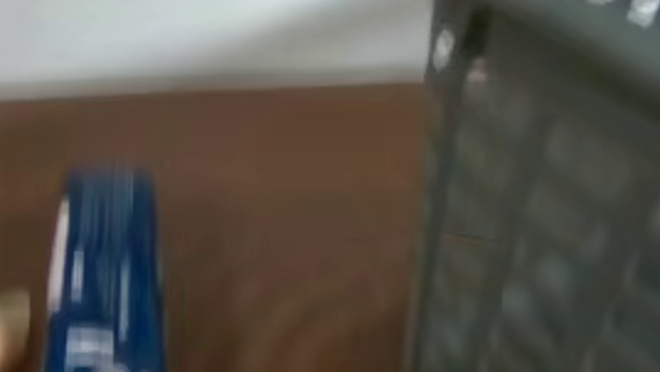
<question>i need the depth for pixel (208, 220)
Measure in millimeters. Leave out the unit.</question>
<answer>545</answer>
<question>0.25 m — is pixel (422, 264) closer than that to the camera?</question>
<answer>No</answer>
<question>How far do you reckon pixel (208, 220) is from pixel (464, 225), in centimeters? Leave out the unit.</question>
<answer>28</answer>
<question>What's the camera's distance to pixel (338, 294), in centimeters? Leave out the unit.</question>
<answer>51</answer>
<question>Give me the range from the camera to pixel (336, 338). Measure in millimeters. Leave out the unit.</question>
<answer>477</answer>
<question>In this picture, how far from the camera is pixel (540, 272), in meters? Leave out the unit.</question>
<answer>0.27</answer>
